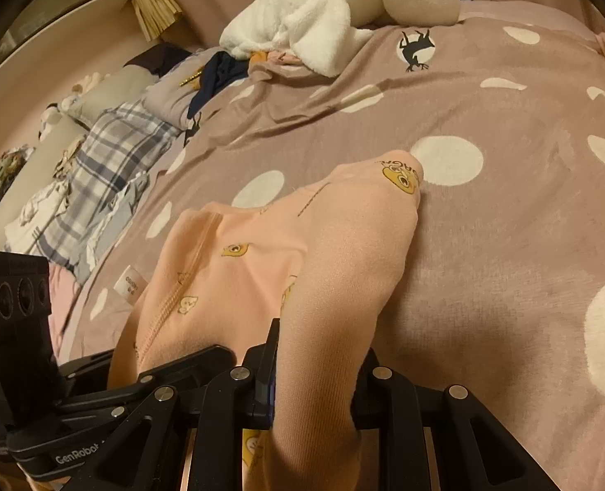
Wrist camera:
point x=410, y=128 depth (from camera) = 0.213 m
point x=526, y=221 depth (from camera) = 0.110 m
point x=293, y=392 depth (from camera) = 0.068 m
point x=436, y=219 depth (from camera) = 0.144 m
